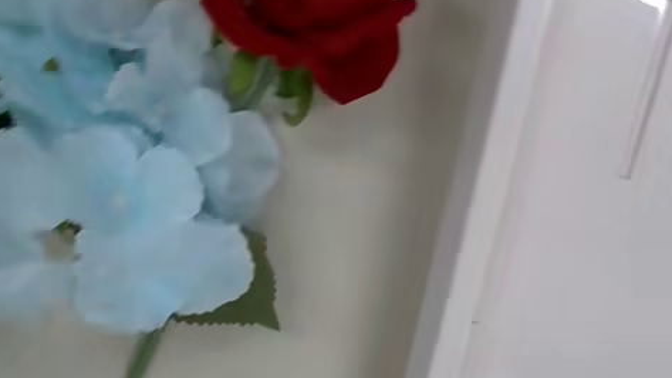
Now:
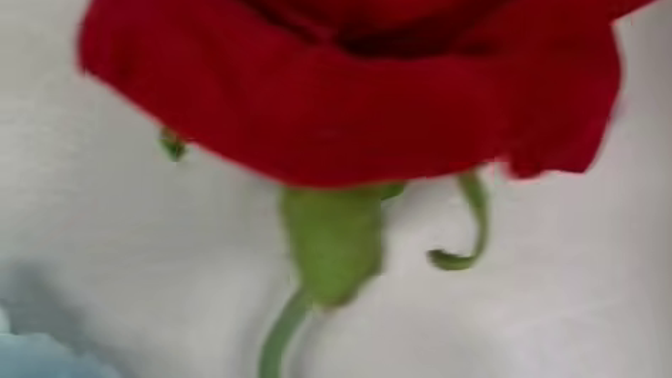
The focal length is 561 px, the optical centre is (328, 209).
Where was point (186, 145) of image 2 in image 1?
[222, 42]
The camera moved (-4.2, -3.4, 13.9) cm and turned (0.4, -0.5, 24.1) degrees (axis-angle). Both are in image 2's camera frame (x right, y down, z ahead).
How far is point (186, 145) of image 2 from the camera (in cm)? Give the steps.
Match in image 1: (222, 42)
Lens distortion: small
Corrected for the turn = (222, 42) rotated by (-0.4, 0.5, -24.1) degrees = (169, 103)
Parallax in y = 103 - 145 = -42 px
Pixels from centre = 103 - 209 = -106 px
Depth = (focal length × move down - pixels from centre × move ahead) / parallax = (561 × (-3.4) - (-106) × 13.9) / (-42) = (-1907.4 - (-1473.4)) / (-42) = -434 / (-42) = 10.3 cm
